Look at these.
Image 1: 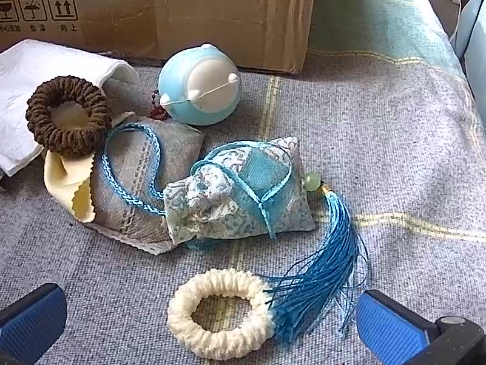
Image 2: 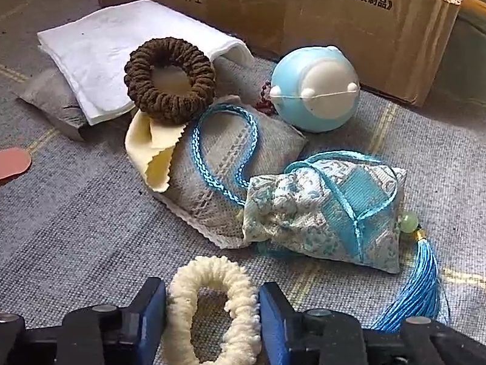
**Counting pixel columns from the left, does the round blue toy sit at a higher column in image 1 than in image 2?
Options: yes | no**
no

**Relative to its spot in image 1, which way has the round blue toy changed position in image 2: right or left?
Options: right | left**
right

